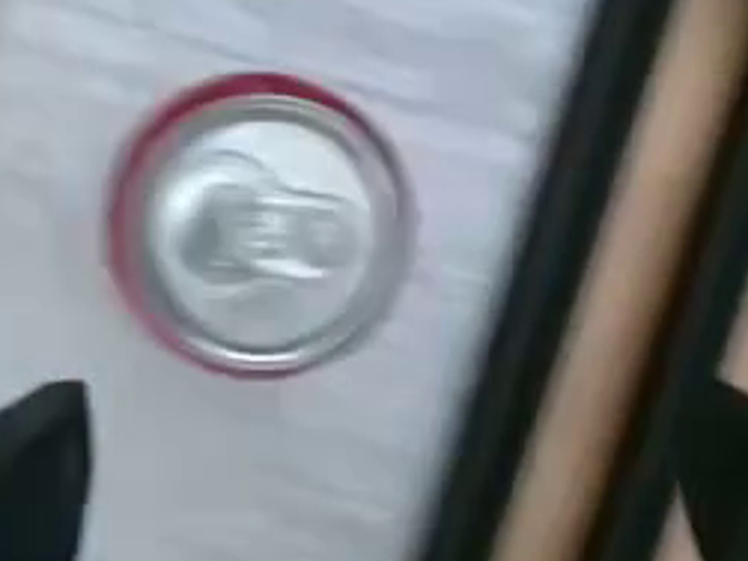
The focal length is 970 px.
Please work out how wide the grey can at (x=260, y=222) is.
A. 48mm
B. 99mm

B

